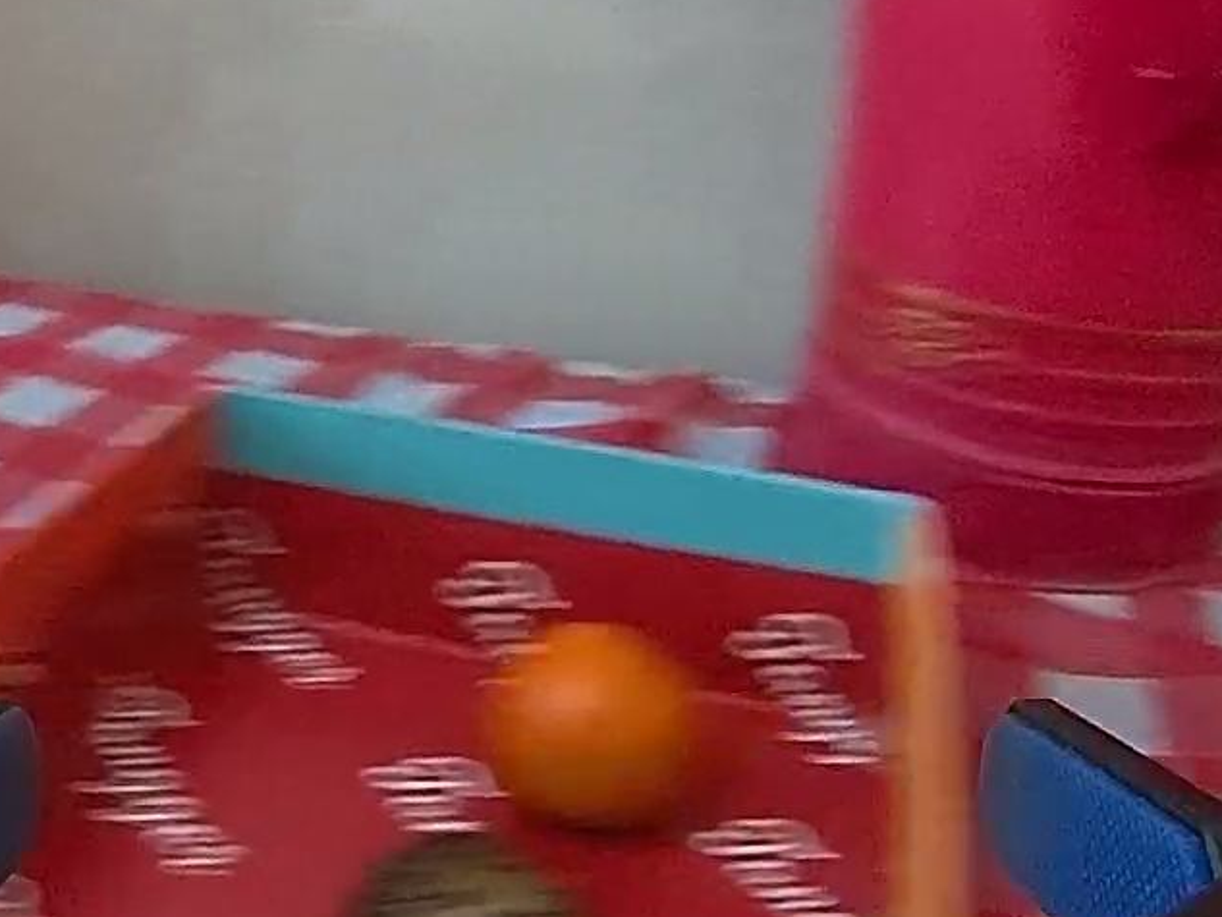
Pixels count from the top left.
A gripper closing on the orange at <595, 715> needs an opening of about 4.2cm.
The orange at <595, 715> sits 26.5cm from the camera.
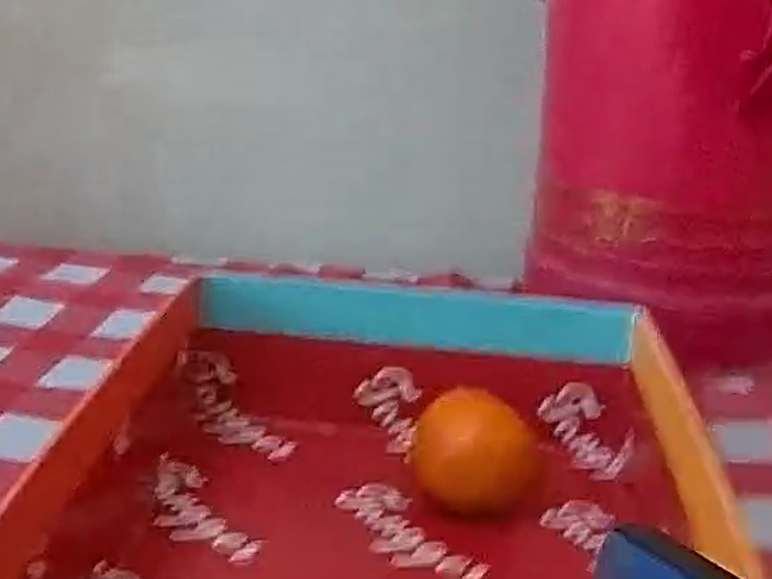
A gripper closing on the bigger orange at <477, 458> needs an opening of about 4.2cm.
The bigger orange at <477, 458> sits 31.8cm from the camera.
